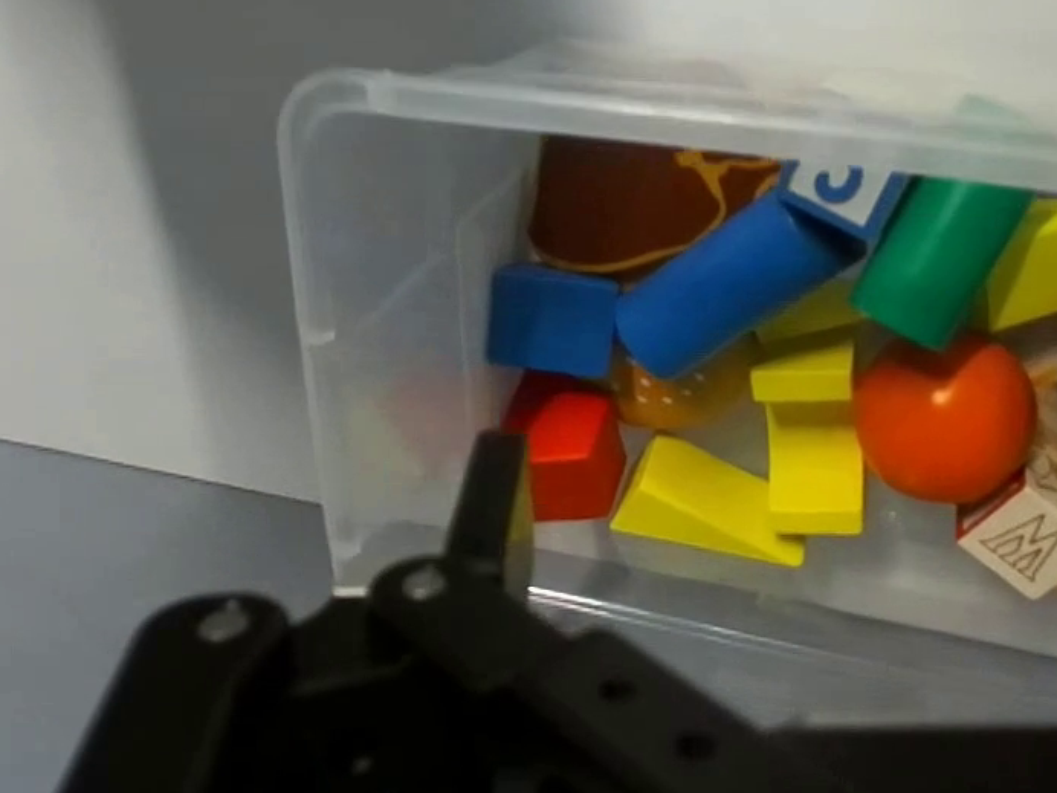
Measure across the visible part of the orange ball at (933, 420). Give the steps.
True size ~ 4.9 cm
Endpoints: (857, 427), (1035, 413)
Size in the image = sqrt((1035 - 857)**2 + (427 - 413)**2) = 179 px
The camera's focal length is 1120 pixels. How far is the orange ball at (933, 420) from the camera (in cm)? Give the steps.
Depth = focal length * true size / size in the image = 1120 * 4.9 / 179 = 30.7 cm
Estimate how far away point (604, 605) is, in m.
0.40
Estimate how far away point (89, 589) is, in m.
0.44
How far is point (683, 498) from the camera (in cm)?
36.1
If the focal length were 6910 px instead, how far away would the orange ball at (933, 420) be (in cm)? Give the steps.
Depth = focal length * true size / size in the image = 6910 * 4.9 / 179 = 189.2 cm
